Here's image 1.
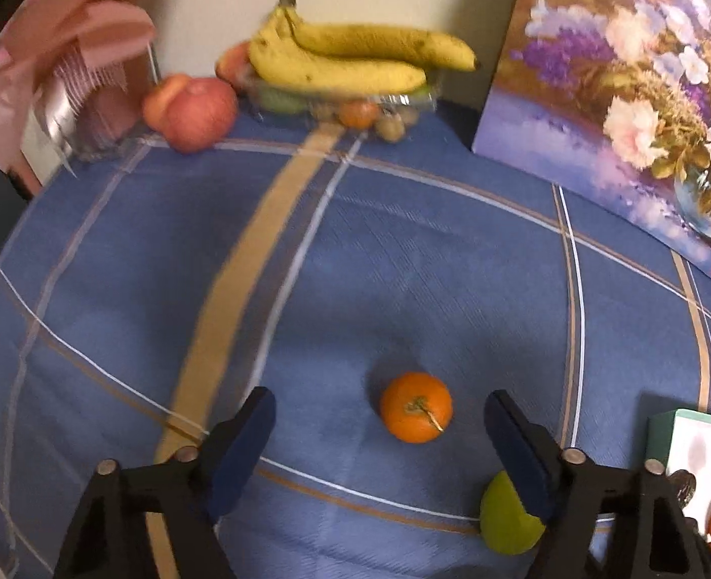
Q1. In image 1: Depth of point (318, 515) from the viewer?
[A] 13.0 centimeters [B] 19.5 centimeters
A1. A

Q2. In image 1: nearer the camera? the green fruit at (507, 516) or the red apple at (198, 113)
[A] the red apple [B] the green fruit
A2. B

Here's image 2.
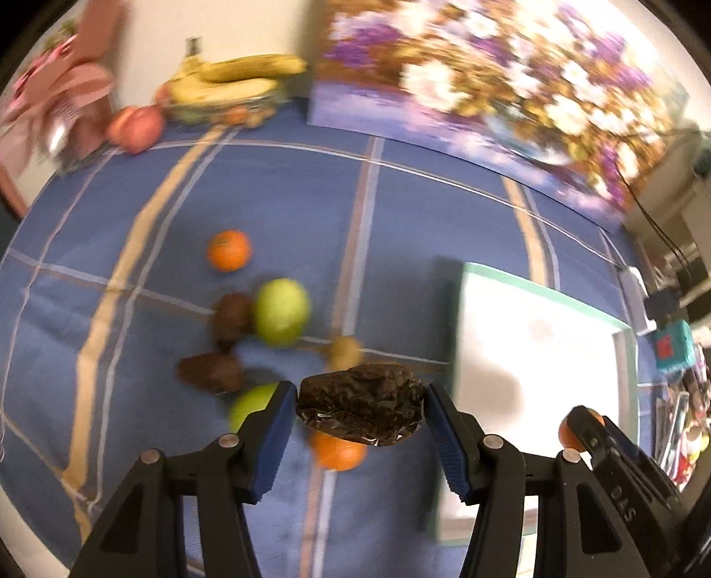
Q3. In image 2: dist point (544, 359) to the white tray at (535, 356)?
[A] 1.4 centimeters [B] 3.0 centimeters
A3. A

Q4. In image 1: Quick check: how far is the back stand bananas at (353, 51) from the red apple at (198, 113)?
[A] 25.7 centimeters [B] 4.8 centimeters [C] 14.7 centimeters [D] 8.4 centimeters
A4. C

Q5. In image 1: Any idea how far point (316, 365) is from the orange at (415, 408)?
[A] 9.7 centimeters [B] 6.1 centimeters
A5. B

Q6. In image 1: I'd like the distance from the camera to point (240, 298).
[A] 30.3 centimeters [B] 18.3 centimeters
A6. B

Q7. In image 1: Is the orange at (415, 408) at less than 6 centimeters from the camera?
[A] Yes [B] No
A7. B

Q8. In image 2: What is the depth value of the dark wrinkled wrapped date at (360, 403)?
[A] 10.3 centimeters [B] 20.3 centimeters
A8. A

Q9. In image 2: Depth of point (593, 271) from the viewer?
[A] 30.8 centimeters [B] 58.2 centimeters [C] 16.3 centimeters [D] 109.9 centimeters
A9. A

